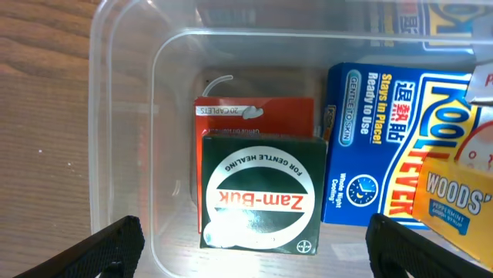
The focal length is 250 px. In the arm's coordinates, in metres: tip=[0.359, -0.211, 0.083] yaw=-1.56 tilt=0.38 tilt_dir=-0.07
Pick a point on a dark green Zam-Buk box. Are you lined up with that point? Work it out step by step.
Dark green Zam-Buk box: at (262, 191)
Where the gripper would land: (244, 200)
Error right in the image ≈ 0.009 m
Error up in the image ≈ 0.005 m
Image right, in the arm's axes = (cos(yaw), sin(yaw)) = (cos(-1.56), sin(-1.56)) = (0.011, -1.000)
Image up, in the arm's axes = (-sin(yaw), cos(yaw)) = (1.000, 0.011)
Move = error right × image right + error up × image up = 0.009 × (0.011, -1.000) + 0.005 × (1.000, 0.011) = (0.005, -0.009) m
New position = tip + move = (0.359, -0.211) + (0.005, -0.009) = (0.364, -0.220) m
Distance to move = √(0.005² + (-0.009)²) = 0.010 m
Lined up (within 0.02 m)? 0.010 < 0.02, so yes
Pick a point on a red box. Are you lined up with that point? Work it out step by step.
Red box: at (258, 112)
Where the gripper would land: (244, 200)
Error right in the image ≈ 0.008 m
Error up in the image ≈ 0.046 m
Image right, in the arm's axes = (cos(yaw), sin(yaw)) = (cos(-1.56), sin(-1.56)) = (0.011, -1.000)
Image up, in the arm's axes = (-sin(yaw), cos(yaw)) = (1.000, 0.011)
Move = error right × image right + error up × image up = 0.008 × (0.011, -1.000) + 0.046 × (1.000, 0.011) = (0.046, -0.007) m
New position = tip + move = (0.359, -0.211) + (0.046, -0.007) = (0.405, -0.218) m
Distance to move = √(0.046² + (-0.007)²) = 0.047 m
Lined up (within 0.02 m)? 0.047 ≥ 0.02, so no
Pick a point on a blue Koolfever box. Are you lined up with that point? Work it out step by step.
Blue Koolfever box: at (393, 155)
Where the gripper would land: (244, 200)
Error right in the image ≈ 0.094 m
Error up in the image ≈ 0.020 m
Image right, in the arm's axes = (cos(yaw), sin(yaw)) = (cos(-1.56), sin(-1.56)) = (0.011, -1.000)
Image up, in the arm's axes = (-sin(yaw), cos(yaw)) = (1.000, 0.011)
Move = error right × image right + error up × image up = 0.094 × (0.011, -1.000) + 0.020 × (1.000, 0.011) = (0.021, -0.094) m
New position = tip + move = (0.359, -0.211) + (0.021, -0.094) = (0.380, -0.305) m
Distance to move = √(0.021² + (-0.094)²) = 0.096 m
Lined up (within 0.02 m)? 0.096 ≥ 0.02, so no
